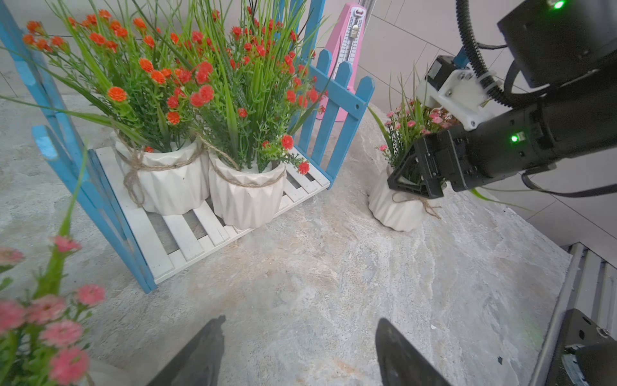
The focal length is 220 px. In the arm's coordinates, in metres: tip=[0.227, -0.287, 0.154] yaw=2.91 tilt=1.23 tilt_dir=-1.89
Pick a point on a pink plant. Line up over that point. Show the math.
Pink plant: at (61, 334)
Where the gripper would land: (267, 369)
Error right in the image ~ -0.086 m
Error up in the image ~ -0.009 m (measured parallel to the ground, though from here the point appears above the landing spot)
Image right, in the arm's axes = (cos(yaw), sin(yaw)) = (cos(2.91), sin(2.91)) = (-0.973, 0.230)
Image up, in the arm's axes = (-sin(yaw), cos(yaw)) = (-0.230, -0.973)
Move = error right * image right + error up * image up = -0.086 * (-0.973, 0.230) + (-0.009) * (-0.230, -0.973) = (0.086, -0.011) m
Target = tip + move = (0.227, -0.287) + (0.086, -0.011) = (0.313, -0.298) m
Length of the move = sqrt(0.086**2 + (-0.011)**2) = 0.087 m
Already lined up (within 0.02 m)? 0.087 >= 0.02, so no
